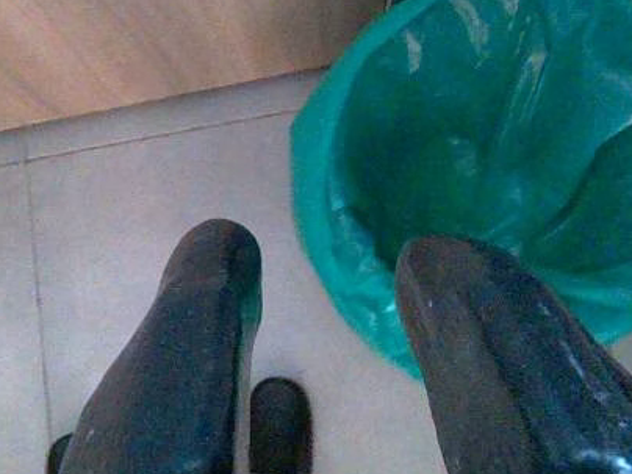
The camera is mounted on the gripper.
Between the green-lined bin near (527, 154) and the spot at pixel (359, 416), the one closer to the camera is the green-lined bin near (527, 154).
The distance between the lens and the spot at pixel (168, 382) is 2.4 inches.
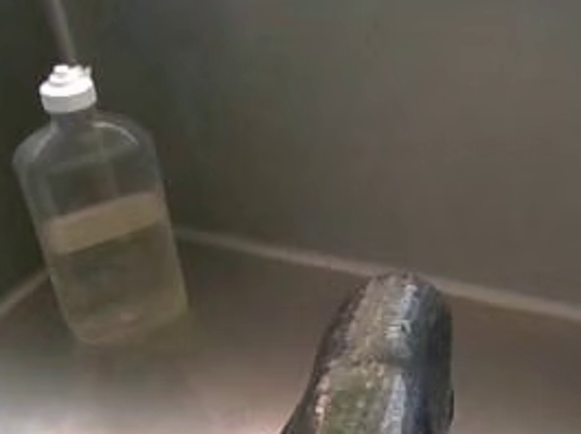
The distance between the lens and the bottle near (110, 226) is 20.9 inches.
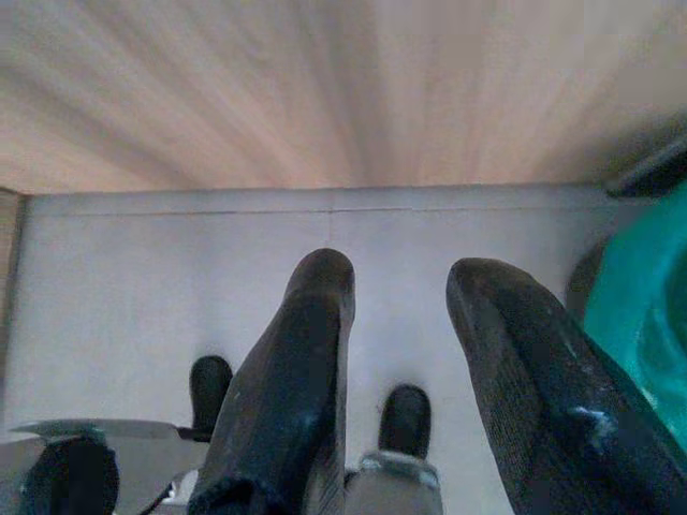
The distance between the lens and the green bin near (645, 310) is 14.3 inches.
